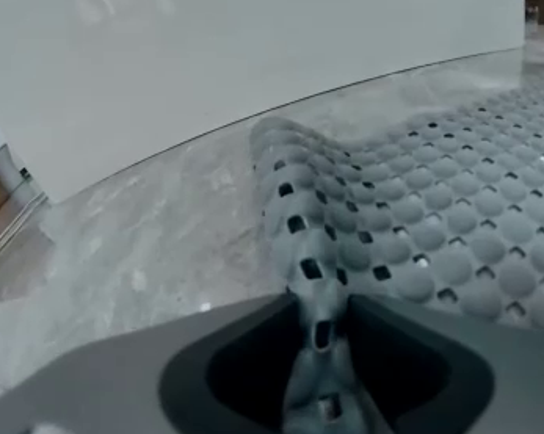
### What distance is the point at (237, 202) from the camera at (cm)? Number only.
24.0

### Given 60 cm, is the point at (160, 5) nearer the camera than that?
yes

### i need the depth for the point at (193, 96)
Measure in cm. Number only.
40.0

### Is it the point at (124, 35) or the point at (226, 274) that's farther from the camera?
point at (124, 35)

### Not the pixel distance, the real one: how far is the point at (206, 264) from the point at (193, 96) (cm)? Number only.
33.8

### I want to know how far the point at (206, 264) is from the camera. Measure in cm. Number only.
19.8

### How far from the camera would you say the point at (461, 140) is (cm)? Number only.
14.0

### If I drew a straight line from the point at (124, 35) to the point at (237, 202), how long would it be (cm)? Number only.
37.3

